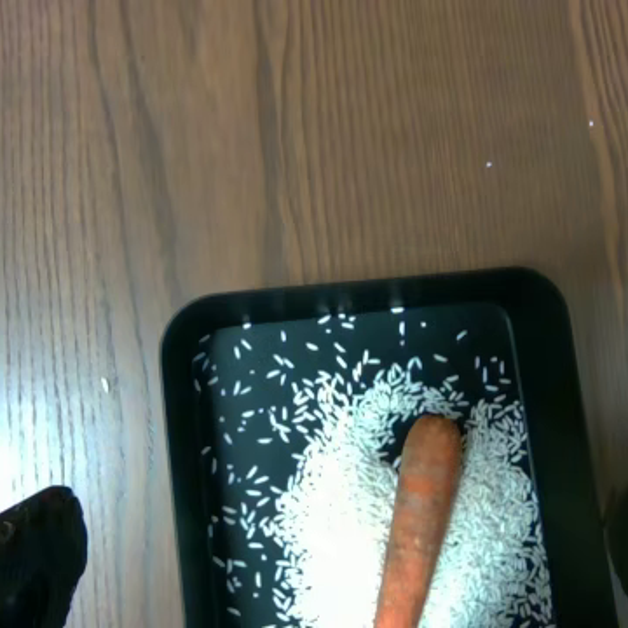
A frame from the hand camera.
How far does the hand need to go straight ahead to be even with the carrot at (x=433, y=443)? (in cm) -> 14.0 centimetres
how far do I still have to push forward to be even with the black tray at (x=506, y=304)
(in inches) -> 7.9 inches
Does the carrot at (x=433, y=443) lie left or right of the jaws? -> Right
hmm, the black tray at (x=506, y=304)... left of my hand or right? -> Right
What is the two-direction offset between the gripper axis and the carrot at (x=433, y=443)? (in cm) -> Right: 4.3 centimetres; down: 9.8 centimetres
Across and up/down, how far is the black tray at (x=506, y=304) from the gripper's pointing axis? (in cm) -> Right: 8.7 centimetres; down: 5.4 centimetres
